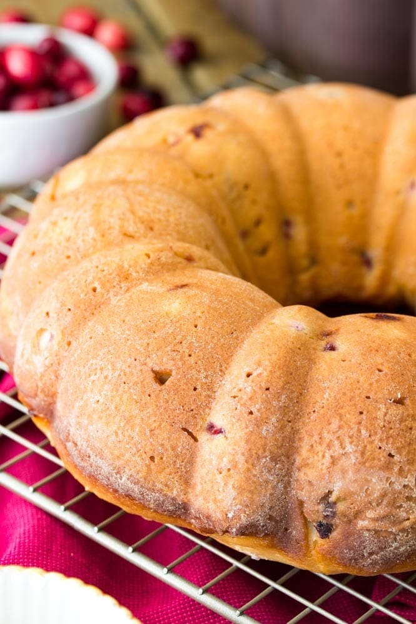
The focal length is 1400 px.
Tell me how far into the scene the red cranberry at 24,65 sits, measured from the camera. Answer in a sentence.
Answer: In camera coordinates, the red cranberry at 24,65 has a depth of 20.4 inches.
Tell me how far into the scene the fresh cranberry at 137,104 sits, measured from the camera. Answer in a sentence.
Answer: In camera coordinates, the fresh cranberry at 137,104 has a depth of 21.6 inches.
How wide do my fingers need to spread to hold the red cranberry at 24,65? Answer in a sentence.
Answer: The span of the red cranberry at 24,65 from edge to edge is 0.5 inches.
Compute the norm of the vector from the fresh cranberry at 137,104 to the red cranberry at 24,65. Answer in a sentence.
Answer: The direct distance between the fresh cranberry at 137,104 and the red cranberry at 24,65 works out to 2.1 inches.
